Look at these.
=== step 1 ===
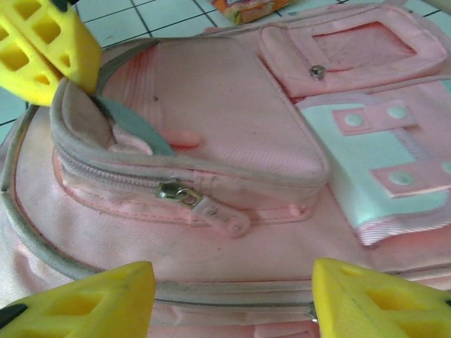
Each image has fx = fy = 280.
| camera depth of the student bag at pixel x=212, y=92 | 21.6 cm |
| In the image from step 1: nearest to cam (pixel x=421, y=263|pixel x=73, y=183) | pixel x=73, y=183 |
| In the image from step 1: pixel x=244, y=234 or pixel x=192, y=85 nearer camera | pixel x=244, y=234 |
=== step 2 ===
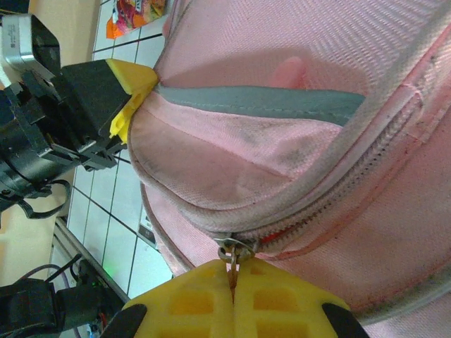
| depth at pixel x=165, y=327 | 5.8 cm |
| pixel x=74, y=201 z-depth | 61.2 cm |
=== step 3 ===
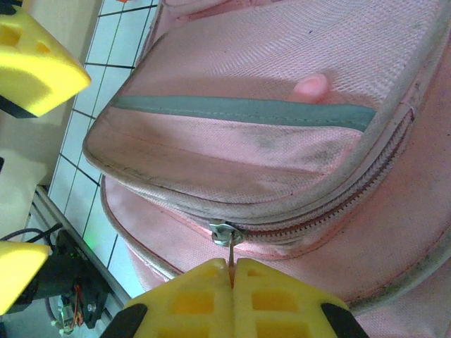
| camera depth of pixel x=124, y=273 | 37.7 cm |
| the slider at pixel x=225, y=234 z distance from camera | 11.1 cm |
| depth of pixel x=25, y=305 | 37.7 cm |
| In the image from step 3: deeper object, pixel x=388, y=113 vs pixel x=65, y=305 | pixel x=65, y=305 |
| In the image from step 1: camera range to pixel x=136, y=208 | 13.3 cm |
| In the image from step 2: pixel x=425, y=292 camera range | 8.4 cm |
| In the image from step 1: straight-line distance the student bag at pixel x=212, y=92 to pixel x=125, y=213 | 12.3 cm |
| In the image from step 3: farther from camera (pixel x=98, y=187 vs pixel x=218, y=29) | pixel x=98, y=187 |
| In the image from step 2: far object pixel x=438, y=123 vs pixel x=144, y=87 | pixel x=144, y=87 |
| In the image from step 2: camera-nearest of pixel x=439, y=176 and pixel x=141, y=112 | pixel x=439, y=176 |
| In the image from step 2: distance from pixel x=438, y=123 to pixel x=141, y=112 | 18.6 cm |
